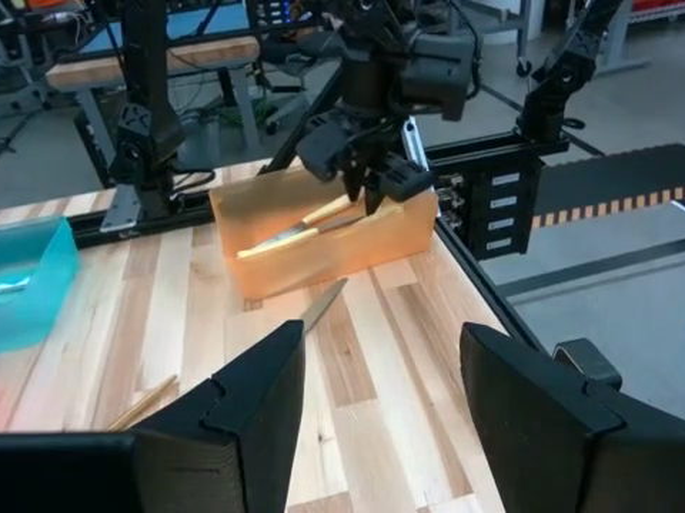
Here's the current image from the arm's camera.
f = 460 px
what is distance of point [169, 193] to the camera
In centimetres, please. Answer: 66.3 centimetres
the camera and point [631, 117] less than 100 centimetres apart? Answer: no
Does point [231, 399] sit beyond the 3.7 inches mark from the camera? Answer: no
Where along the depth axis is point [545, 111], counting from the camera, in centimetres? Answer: 70.6 centimetres
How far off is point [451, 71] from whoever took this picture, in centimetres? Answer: 44.1 centimetres
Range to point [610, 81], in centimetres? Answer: 348.9 centimetres
